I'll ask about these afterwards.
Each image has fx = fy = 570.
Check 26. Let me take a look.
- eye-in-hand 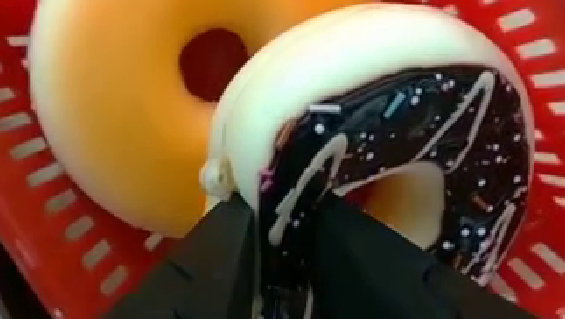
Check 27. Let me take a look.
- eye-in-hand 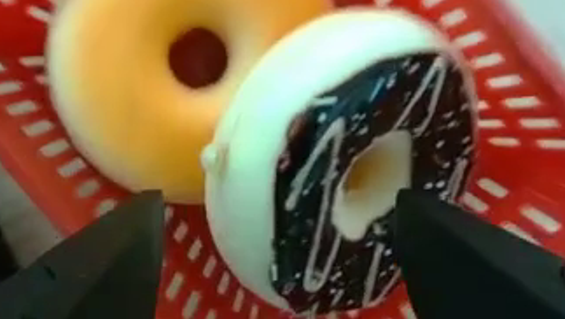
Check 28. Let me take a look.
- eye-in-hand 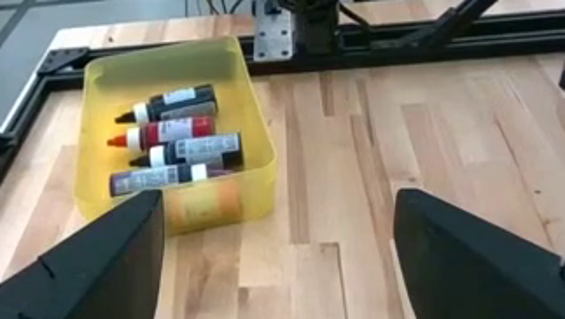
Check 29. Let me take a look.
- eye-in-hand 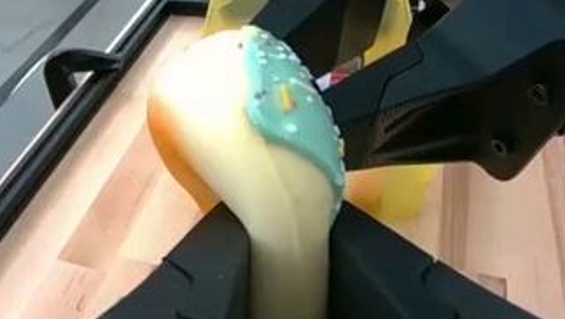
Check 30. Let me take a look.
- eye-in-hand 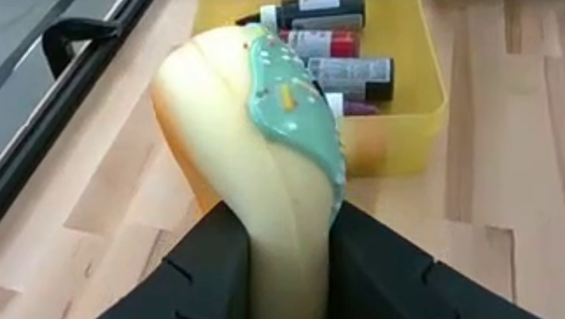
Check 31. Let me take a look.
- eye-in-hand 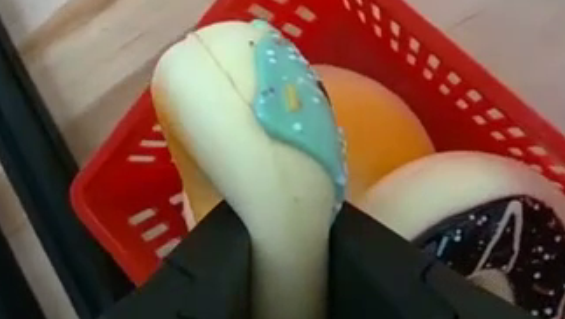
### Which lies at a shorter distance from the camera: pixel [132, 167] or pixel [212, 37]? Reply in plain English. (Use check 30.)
Pixel [212, 37] is closer.

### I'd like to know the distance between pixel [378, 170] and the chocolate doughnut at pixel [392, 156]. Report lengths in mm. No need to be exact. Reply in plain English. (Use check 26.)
Straight line: 3mm.

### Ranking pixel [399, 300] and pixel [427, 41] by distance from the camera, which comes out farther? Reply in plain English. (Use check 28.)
Looks like pixel [427, 41].

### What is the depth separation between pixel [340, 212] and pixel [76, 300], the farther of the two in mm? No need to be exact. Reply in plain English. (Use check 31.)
Depth difference is 133mm.

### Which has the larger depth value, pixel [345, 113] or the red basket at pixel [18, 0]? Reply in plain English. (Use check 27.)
It would be the red basket at pixel [18, 0].

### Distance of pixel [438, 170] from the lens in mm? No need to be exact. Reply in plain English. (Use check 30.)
Approximately 418mm.

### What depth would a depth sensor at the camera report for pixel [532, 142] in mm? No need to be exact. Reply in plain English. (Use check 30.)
Estimated at 427mm.

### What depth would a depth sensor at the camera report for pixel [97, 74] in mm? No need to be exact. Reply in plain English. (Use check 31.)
The depth is 237mm.

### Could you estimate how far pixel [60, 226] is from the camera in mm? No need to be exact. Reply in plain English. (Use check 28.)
548mm from the camera.

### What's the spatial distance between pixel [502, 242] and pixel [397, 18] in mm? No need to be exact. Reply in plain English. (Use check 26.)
roughly 52mm

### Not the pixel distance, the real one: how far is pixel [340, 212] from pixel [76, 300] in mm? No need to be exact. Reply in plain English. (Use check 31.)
My estimate is 169mm.

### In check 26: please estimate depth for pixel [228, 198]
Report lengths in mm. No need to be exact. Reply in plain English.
The depth is 101mm.

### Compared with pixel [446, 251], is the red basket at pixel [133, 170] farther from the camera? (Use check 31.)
Yes

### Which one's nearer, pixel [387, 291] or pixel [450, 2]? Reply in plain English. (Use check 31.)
Pixel [387, 291] is closer to the camera.

